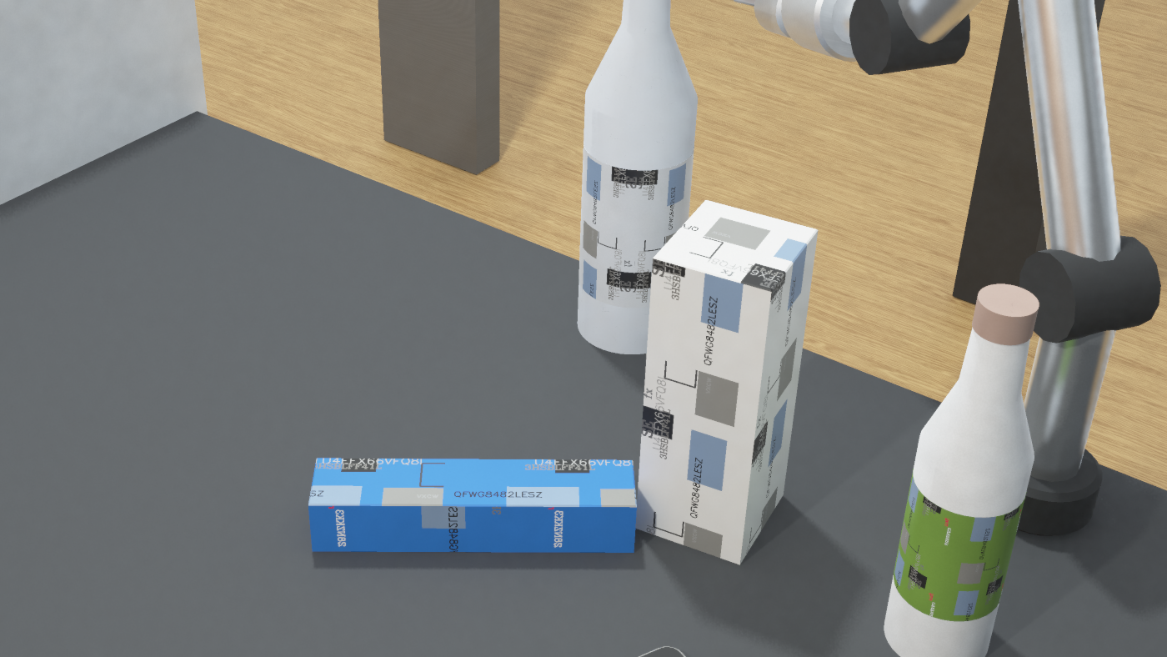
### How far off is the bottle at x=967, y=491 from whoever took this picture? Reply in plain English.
822 millimetres, roughly.

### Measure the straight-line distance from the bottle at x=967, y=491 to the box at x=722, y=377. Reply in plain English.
~152 millimetres

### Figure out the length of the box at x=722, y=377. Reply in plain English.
211 millimetres end to end.

